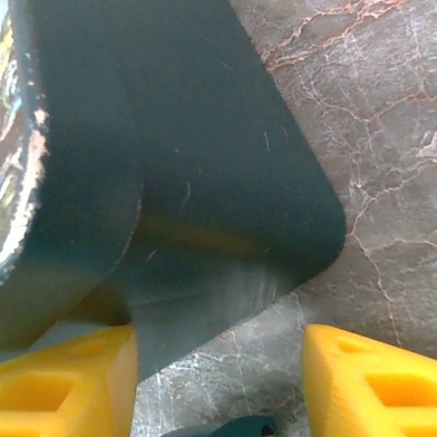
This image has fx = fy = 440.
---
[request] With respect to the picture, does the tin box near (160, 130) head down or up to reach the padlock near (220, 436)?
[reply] Down.
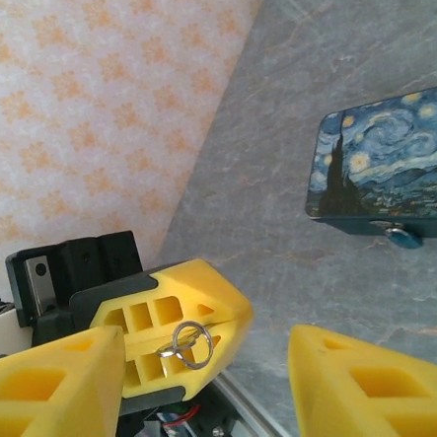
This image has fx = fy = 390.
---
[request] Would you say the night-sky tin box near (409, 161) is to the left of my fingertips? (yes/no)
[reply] No.
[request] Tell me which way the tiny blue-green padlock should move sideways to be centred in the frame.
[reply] Left.
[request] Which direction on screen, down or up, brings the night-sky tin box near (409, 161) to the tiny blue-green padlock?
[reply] Down.
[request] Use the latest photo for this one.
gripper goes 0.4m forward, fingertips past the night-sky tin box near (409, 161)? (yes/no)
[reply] Yes.
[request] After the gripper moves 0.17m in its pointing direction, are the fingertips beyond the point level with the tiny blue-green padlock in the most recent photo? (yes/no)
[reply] No.
